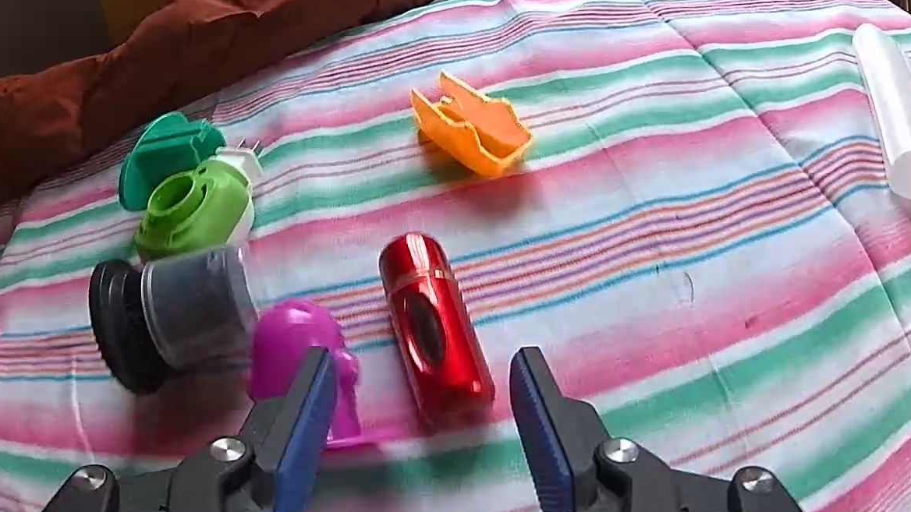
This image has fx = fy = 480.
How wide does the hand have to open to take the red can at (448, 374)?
Approximately 0.025 m.

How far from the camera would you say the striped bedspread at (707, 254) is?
Approximately 0.169 m.

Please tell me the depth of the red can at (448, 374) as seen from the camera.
Approximately 0.142 m.

